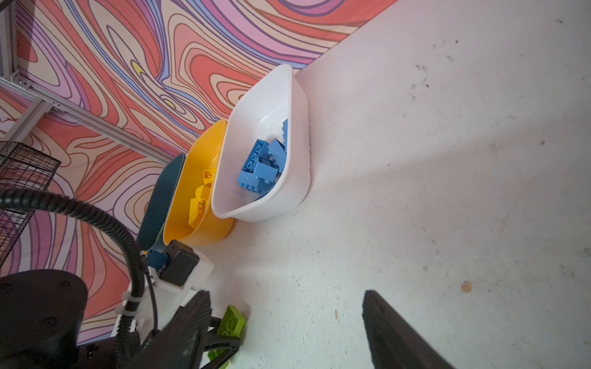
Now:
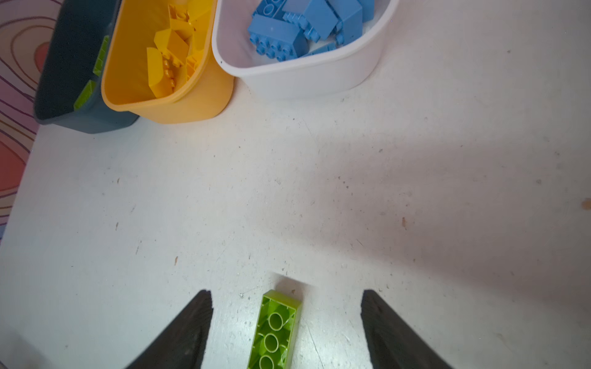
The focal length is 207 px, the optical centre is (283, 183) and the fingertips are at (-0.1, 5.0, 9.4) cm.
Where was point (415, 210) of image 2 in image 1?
[343, 303]
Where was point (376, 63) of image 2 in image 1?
[309, 184]
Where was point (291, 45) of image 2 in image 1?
[257, 187]
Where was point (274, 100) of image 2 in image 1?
[255, 221]
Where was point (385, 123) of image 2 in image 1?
[319, 229]
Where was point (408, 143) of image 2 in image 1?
[335, 243]
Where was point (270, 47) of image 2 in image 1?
[248, 189]
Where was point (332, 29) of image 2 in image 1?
[276, 174]
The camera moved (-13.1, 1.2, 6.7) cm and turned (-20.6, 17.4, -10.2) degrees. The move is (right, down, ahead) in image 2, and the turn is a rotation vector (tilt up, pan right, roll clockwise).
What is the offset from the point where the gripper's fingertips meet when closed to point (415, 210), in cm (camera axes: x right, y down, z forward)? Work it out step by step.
Match in image 1: (343, 303)
Lens distortion: small
Corrected for the turn = (343, 303) rotated by (20.6, -17.4, 10.2) degrees = (262, 218)
Parallax in x = 262 − 415 = -153 px
Pixels from centre = 262 − 283 = -21 px
Depth = (focal length × move right − pixels from centre × move ahead) / parallax = (207 × (-13.1) − (-21) × 6.7) / (-153) = (-2711.7 − (-140.7)) / (-153) = -2571 / (-153) = 16.8 cm
Right of the camera = (x − centre x) × depth / focal length = (415 − 283) × 16.8 / 207 = 10.7 cm
Down from the camera = (y − centre y) × depth / focal length = (210 − 183) × 16.8 / 207 = 2.2 cm
From the fingertips = (right, down, depth) − fingertips = (10.7, 2.2, 16.8) − (-0.1, 5.0, 9.4) = (10.8, -2.8, 7.4) cm
Between the fingers? no
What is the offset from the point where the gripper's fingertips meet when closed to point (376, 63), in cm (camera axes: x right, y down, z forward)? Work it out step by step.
Match in image 1: (309, 184)
Lens distortion: small
Corrected for the turn = (309, 184) rotated by (20.6, -17.4, 10.2) degrees = (251, 105)
Parallax in x = 251 − 376 = -125 px
Pixels from centre = 251 − 283 = -32 px
Depth = (focal length × move right − pixels from centre × move ahead) / parallax = (207 × (-13.1) − (-32) × 6.7) / (-125) = (-2711.7 − (-214.4)) / (-125) = -2497.3 / (-125) = 20.0 cm
Right of the camera ≈ 9.0 cm
Down from the camera ≈ -10.9 cm
From the fingertips = (right, down, depth) − fingertips = (9.0, -10.9, 20.0) − (-0.1, 5.0, 9.4) = (9.1, -15.9, 10.6) cm
Between the fingers? no
